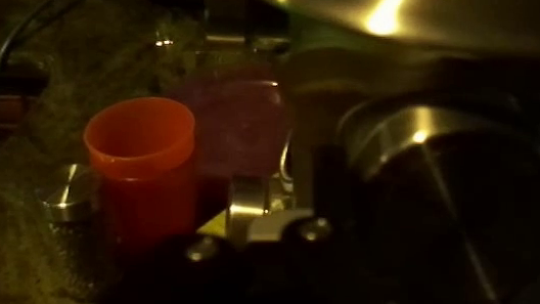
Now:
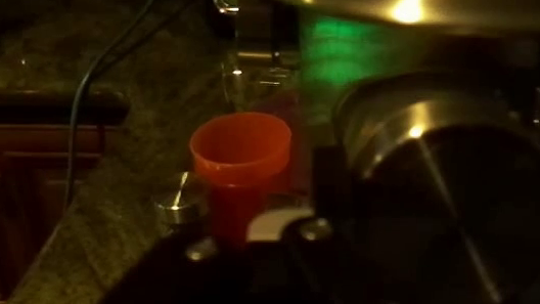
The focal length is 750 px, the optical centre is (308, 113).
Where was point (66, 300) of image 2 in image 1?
out of view
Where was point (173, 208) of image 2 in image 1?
[60, 205]
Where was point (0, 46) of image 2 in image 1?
out of view
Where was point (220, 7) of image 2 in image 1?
out of view
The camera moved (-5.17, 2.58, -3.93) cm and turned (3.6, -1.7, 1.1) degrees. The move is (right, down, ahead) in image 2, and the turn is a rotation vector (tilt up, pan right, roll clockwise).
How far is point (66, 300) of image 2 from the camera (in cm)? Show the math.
Same point in image 1: out of view, so can't triangulate
Depth ~ 57.2 cm
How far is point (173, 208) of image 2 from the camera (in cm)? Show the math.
Same point in image 1: (60, 205)
Lens distortion: small
With the camera's turn undone = (60, 205) rotated by (-3.6, 1.7, -1.1) degrees = (84, 257)
Disparity in x = 84 - 173 = -89 px
Pixels from centre = 84 - 308 = -224 px
Depth = (focal length * move right - pixels from centre * move ahead) / disparity = (750 * (-5.17) - (-224) * (-3.93)) / (-89) = (-3877.5 - 880.32) / (-89) = -4757.82 / (-89) = 53.5 cm
